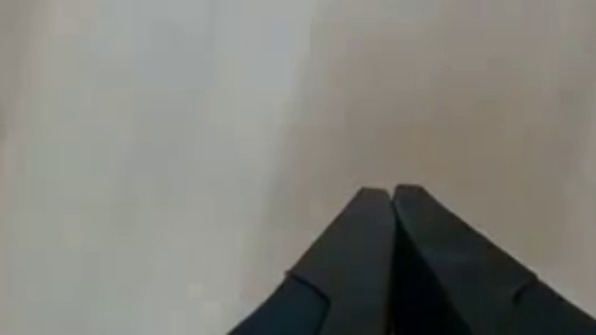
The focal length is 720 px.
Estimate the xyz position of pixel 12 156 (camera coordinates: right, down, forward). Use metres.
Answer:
(-0.097, -0.004, 0.248)

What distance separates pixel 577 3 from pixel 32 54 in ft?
0.604

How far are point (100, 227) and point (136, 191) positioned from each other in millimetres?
17

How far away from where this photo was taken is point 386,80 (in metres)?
0.237

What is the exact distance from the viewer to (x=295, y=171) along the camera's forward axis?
9.51 inches

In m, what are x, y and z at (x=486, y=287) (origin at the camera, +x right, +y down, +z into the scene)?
(0.019, 0.012, 0.074)

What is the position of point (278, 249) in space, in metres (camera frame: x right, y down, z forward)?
(-0.006, 0.027, 0.244)

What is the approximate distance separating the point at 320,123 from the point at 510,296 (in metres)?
0.171

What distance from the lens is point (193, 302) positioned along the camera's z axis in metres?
0.248

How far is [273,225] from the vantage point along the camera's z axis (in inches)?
9.59

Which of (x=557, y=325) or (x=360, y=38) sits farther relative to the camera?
(x=360, y=38)

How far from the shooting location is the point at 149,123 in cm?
24.4

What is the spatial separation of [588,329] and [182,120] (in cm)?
19.1

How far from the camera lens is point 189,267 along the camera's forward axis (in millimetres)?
247

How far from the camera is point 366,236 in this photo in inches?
3.48

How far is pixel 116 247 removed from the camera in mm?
248

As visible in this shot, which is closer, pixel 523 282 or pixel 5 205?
pixel 523 282

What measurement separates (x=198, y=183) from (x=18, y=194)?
2.45 inches

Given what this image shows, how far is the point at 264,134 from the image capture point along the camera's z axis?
241mm

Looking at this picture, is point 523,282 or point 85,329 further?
point 85,329

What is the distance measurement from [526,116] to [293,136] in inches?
3.04
